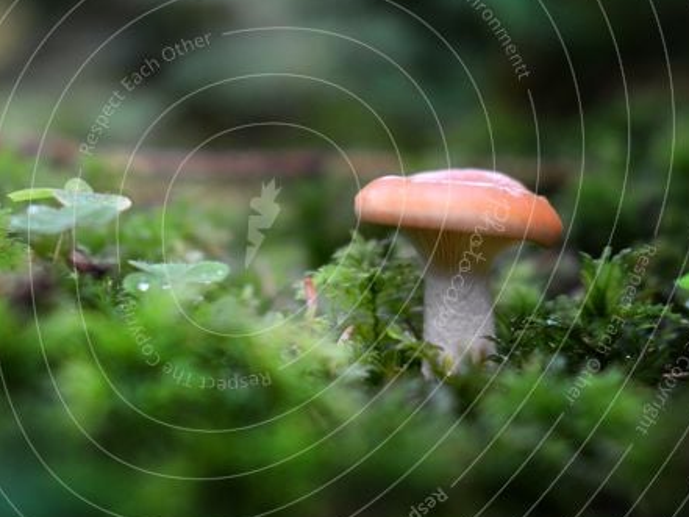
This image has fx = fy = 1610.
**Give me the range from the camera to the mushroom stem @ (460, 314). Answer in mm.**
336

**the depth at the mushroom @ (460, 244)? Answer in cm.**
33.4

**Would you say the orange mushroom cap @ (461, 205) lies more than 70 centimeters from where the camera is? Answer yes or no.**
no

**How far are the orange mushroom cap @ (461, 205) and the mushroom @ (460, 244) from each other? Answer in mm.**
17

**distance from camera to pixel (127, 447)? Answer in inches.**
11.2

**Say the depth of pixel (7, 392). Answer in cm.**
28.6

